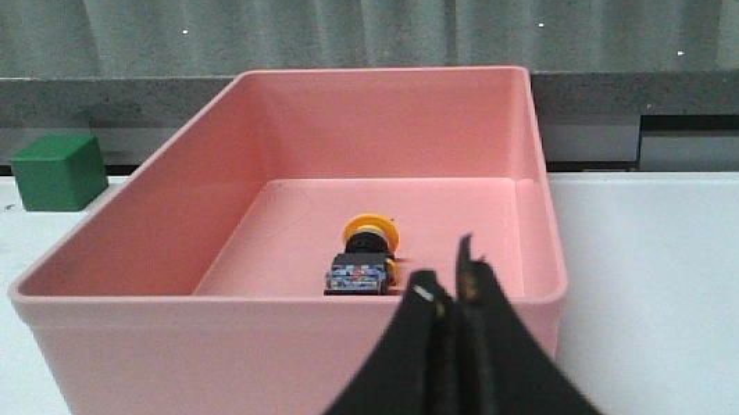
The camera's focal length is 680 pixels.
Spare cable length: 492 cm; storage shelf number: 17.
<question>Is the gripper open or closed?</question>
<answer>The gripper looks closed, or very nearly so.</answer>
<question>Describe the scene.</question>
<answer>A large pink bin sits on a white surface, with a small yellow and black object inside it. A green block is to the left of the bin, and a grey speckled ledge runs across the background. Blurry dark gripper fingers reach in from the bottom.</answer>
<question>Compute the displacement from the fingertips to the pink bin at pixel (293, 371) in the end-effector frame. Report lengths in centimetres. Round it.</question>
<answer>left 7; down 13; forward 14</answer>
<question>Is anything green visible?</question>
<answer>Yes, something green is visible on the left.</answer>
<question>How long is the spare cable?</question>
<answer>The spare cable is 492 cm long.</answer>
